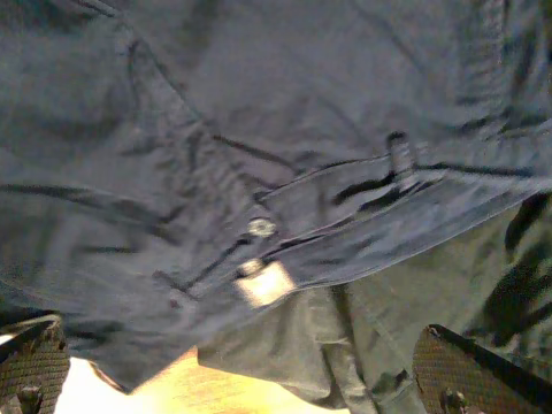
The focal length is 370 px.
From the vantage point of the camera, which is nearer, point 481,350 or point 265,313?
point 481,350

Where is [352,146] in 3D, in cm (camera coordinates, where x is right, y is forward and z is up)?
(5.1, 26.0, 4.1)

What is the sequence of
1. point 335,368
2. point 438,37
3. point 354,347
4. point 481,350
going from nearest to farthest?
1. point 481,350
2. point 438,37
3. point 354,347
4. point 335,368

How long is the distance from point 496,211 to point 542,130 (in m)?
0.061

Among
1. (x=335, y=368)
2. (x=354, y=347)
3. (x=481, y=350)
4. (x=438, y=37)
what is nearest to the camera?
(x=481, y=350)

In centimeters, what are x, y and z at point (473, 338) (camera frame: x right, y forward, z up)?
(16.8, 33.5, -11.3)

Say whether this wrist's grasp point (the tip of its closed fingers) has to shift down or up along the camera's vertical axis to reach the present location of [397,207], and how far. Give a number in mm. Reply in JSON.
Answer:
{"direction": "up", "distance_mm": 34}

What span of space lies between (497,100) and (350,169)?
0.109 m

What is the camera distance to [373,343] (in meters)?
0.313

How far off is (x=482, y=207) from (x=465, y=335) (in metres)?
0.128

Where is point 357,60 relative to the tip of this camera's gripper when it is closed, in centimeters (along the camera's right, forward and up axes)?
(6.2, 15.6, 13.1)

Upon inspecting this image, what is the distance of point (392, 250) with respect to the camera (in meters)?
0.272

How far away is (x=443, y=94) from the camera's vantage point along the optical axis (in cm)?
26.3

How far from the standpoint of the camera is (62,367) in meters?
0.089

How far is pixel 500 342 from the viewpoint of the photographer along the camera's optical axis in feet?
1.050

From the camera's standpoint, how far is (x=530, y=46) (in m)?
0.259

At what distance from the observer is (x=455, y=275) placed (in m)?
0.302

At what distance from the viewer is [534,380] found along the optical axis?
0.226 feet

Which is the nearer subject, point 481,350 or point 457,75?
point 481,350

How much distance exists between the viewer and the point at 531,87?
0.264m

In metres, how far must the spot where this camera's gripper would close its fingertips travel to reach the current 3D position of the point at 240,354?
0.274

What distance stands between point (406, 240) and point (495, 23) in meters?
0.154

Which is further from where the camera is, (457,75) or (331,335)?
(331,335)

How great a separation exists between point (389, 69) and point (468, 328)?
0.227 meters

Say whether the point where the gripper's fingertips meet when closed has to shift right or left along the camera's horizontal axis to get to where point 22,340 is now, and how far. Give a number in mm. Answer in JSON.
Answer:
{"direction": "left", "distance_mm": 44}

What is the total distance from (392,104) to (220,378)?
0.299 metres

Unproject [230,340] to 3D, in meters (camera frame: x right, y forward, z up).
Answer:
(-0.043, 0.343, -0.124)
